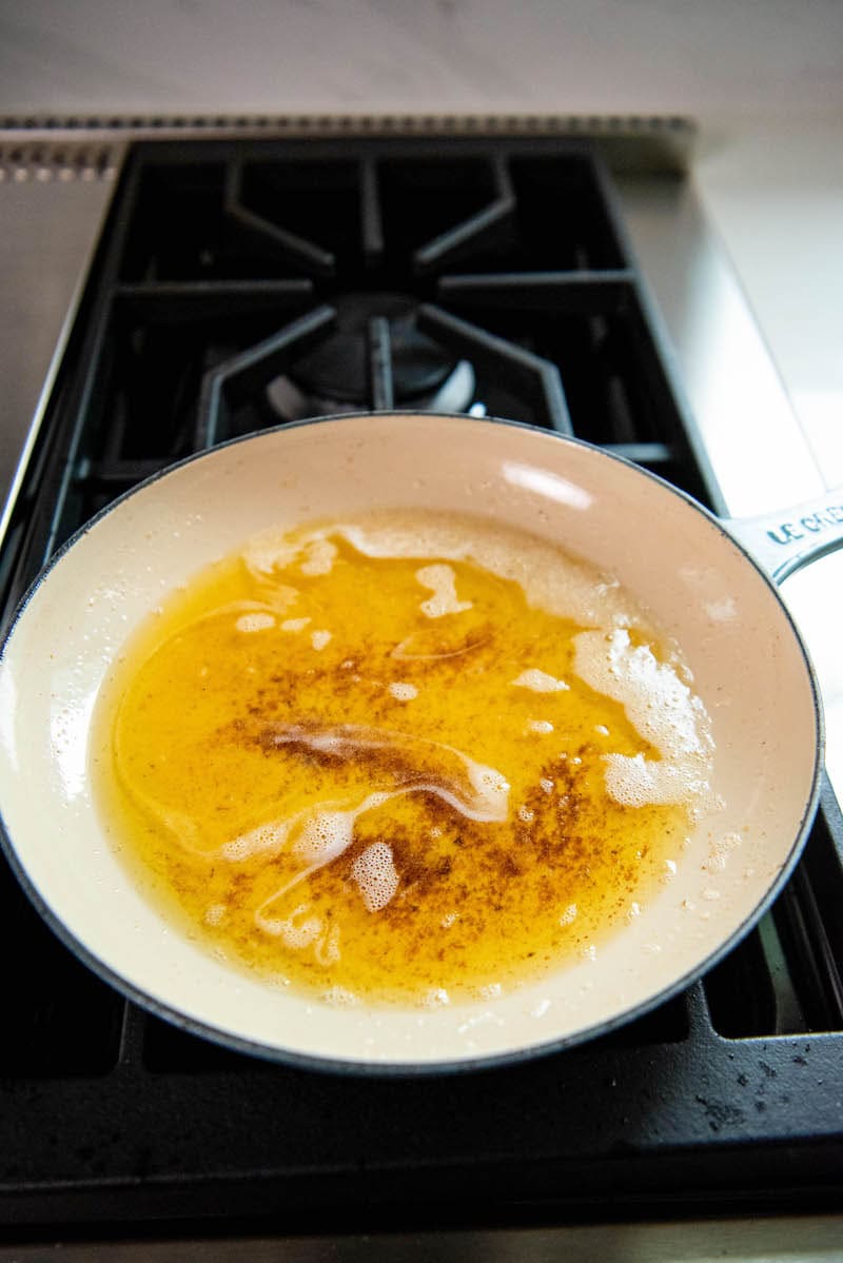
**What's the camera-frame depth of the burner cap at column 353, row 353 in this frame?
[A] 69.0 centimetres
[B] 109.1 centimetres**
A

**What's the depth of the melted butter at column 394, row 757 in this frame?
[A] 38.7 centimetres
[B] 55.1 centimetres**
B

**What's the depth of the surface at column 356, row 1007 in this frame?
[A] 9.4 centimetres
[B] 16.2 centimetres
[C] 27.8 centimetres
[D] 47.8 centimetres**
D

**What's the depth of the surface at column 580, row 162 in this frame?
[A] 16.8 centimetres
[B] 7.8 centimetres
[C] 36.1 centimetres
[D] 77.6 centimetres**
D

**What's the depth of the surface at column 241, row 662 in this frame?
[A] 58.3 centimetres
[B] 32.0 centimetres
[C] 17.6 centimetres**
A

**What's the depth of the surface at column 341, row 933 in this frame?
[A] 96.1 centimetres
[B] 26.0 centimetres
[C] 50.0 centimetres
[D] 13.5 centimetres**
C

